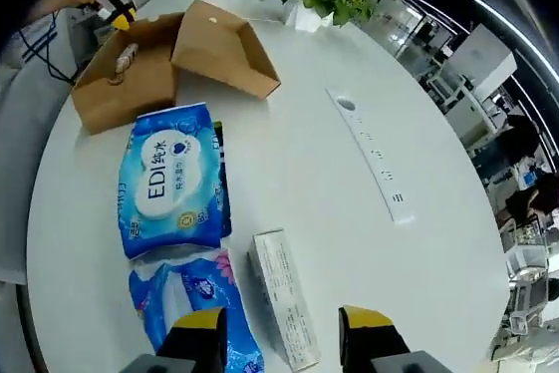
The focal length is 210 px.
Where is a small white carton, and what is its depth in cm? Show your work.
Location: (284, 296)
Opposite edges: (268, 306), (302, 295)
Span in the image = sqrt((302 - 268)^2 + (306 - 295)^2) = 36 px
Physical span: about 2.7 cm
Distance from the camera = focal length * physical span / span in the image = 210 * 2.7 / 36 = 15.8 cm
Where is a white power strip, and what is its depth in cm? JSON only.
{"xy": [372, 152], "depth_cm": 33.1}
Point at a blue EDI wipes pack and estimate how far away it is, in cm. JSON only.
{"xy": [172, 182], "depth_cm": 18.3}
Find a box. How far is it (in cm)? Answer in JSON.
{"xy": [128, 77], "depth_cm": 15.9}
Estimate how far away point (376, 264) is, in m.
0.255
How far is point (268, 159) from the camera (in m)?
0.266
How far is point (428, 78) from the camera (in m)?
1.920
